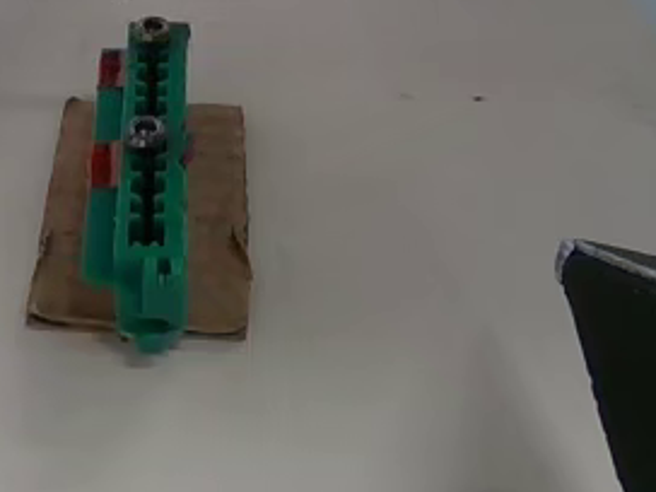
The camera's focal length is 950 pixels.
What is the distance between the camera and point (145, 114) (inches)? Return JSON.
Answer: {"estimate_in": 4.8}
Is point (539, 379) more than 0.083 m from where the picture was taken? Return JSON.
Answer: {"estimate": true}
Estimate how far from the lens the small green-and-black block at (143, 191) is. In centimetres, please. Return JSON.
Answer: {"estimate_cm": 11.5}
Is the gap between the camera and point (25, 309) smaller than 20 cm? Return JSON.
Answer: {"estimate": true}
